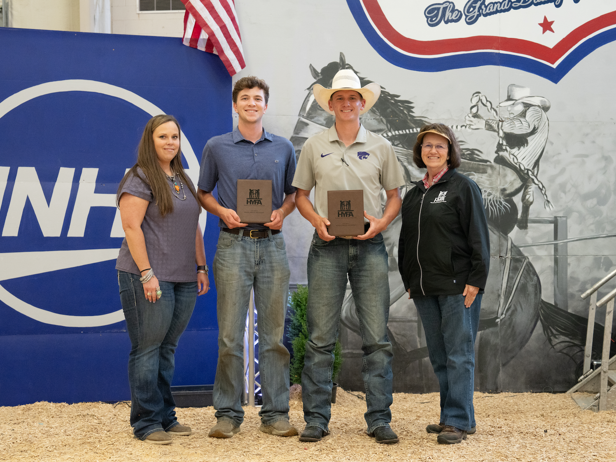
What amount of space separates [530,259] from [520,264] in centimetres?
11

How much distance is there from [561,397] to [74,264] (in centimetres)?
452

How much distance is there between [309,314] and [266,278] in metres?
0.34

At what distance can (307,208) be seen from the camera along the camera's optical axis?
10.7 feet

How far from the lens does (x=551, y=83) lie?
526 centimetres

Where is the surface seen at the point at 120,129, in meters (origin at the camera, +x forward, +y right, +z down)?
(4.62, -1.61, -0.88)

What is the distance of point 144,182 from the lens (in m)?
3.14

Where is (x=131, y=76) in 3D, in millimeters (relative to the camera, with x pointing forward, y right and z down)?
(4634, -1518, -1330)

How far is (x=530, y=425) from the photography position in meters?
3.75

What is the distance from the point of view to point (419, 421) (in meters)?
3.87

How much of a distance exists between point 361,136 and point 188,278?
1350 millimetres

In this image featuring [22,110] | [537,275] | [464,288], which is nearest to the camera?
[464,288]

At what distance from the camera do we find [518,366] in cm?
527

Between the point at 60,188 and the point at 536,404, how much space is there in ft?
14.9

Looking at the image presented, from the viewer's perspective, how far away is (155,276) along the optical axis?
3.08 m

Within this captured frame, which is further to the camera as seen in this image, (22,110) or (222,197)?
(22,110)

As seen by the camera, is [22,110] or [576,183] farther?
[576,183]

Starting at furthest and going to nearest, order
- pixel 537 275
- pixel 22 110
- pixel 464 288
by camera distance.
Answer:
pixel 537 275, pixel 22 110, pixel 464 288

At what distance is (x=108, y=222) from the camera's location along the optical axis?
4.57 metres

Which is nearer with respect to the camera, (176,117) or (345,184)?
(345,184)

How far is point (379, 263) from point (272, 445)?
3.97 ft

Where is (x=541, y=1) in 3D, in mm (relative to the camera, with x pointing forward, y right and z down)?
(5219, 2284, -2248)

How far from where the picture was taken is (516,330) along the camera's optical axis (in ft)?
17.3
